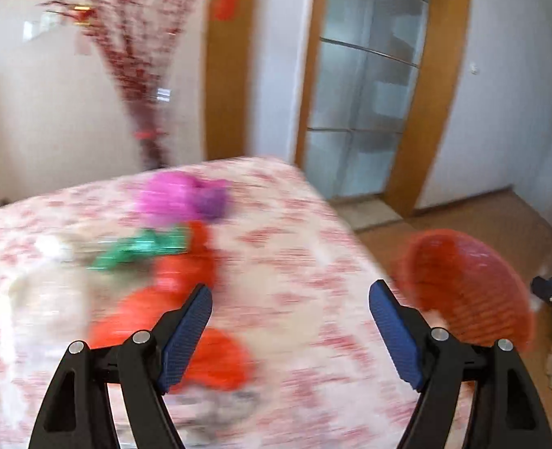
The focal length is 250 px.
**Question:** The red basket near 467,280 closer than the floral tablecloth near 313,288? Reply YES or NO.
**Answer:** NO.

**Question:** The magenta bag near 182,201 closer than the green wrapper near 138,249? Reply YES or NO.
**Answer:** NO.

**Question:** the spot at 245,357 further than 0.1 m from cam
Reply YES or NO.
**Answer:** YES.

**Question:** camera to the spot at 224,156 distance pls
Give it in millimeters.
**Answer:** I'd say 913 mm.

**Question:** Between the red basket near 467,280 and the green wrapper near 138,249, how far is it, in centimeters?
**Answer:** Estimated: 55.4 cm.

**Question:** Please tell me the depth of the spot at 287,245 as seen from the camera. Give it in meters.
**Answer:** The depth is 0.320 m.

